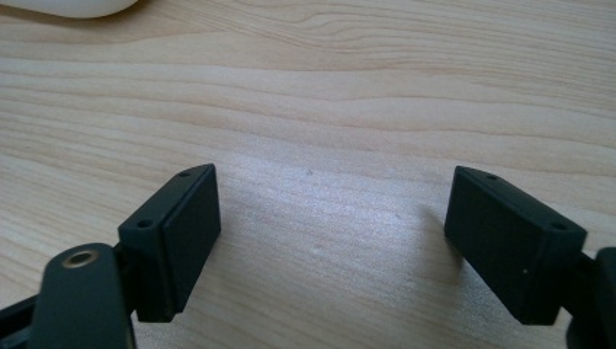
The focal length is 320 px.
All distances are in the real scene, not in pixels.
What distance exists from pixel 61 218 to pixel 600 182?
0.188 meters

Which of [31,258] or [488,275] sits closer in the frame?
[488,275]

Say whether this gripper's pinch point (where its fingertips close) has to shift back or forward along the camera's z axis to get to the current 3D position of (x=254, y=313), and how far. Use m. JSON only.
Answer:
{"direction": "back", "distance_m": 0.021}

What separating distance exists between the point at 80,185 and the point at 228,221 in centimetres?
5.5

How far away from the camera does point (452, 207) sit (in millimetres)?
88

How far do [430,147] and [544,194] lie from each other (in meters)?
0.042

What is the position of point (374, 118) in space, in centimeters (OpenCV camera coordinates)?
(2.6, -2.2, 12.5)

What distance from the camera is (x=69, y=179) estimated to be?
4.38 inches

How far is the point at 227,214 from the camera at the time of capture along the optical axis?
0.106 metres

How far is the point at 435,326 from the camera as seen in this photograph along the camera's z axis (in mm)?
90

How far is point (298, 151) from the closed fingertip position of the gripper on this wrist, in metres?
0.020

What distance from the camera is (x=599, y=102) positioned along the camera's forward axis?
0.428 feet

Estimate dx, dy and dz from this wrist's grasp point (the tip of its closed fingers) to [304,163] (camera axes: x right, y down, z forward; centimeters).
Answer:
(-1.0, -1.0, 0.3)

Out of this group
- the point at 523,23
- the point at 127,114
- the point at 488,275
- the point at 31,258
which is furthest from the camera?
the point at 523,23

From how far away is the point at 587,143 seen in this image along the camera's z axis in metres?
0.121

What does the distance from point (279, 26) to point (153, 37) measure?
2.32 inches

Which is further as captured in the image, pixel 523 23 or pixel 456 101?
pixel 523 23

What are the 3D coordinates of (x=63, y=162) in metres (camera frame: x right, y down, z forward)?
(-0.089, -0.004, 0.115)

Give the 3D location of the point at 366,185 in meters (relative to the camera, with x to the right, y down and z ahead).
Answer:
(0.021, 0.004, 0.111)

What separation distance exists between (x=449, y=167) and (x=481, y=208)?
42mm

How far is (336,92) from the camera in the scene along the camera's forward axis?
0.131m

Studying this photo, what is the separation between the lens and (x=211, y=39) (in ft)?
0.475

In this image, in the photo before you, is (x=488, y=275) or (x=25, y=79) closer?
(x=488, y=275)

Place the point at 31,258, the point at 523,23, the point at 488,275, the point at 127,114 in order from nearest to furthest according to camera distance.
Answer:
the point at 488,275 < the point at 31,258 < the point at 127,114 < the point at 523,23

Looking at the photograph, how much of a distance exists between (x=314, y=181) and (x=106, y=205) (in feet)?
0.234

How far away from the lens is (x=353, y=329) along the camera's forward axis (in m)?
0.090

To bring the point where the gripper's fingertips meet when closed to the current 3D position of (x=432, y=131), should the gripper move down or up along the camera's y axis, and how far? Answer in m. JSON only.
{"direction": "up", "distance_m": 0.023}
